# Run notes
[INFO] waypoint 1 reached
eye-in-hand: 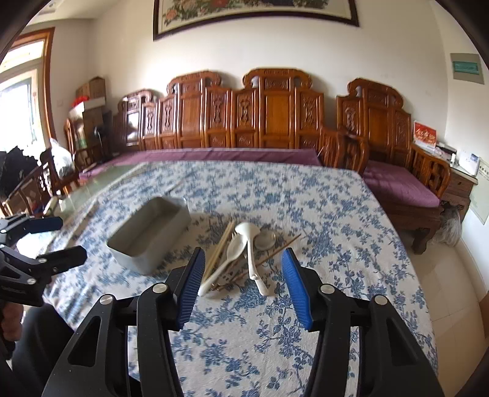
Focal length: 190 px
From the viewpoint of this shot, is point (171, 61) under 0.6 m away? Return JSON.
{"value": false}

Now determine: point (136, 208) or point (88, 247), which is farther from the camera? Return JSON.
{"value": "point (136, 208)"}

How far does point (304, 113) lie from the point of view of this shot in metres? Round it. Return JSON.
{"value_m": 1.21}

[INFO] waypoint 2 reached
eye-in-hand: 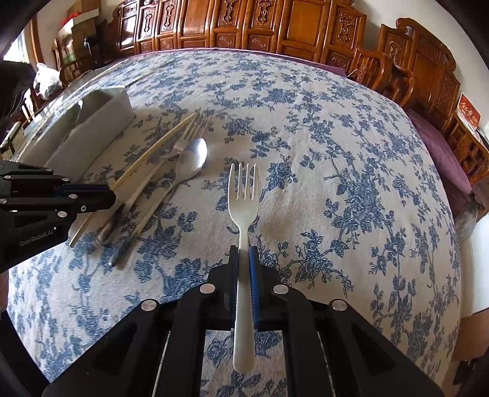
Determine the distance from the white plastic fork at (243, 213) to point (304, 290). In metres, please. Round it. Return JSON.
{"value_m": 0.07}

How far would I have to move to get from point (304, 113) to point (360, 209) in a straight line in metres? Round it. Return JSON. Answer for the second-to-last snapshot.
{"value_m": 1.01}

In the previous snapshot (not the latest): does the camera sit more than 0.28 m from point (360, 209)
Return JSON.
{"value": true}

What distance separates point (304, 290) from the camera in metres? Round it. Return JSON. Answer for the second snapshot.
{"value_m": 0.12}

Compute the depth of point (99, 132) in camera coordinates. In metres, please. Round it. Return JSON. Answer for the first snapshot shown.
{"value_m": 1.36}

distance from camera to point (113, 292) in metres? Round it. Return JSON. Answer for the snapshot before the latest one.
{"value_m": 0.28}

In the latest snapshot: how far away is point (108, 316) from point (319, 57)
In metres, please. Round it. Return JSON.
{"value_m": 1.28}

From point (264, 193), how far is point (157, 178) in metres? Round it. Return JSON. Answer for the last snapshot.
{"value_m": 0.10}

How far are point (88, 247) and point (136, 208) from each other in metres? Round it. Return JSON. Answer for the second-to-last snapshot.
{"value_m": 0.20}

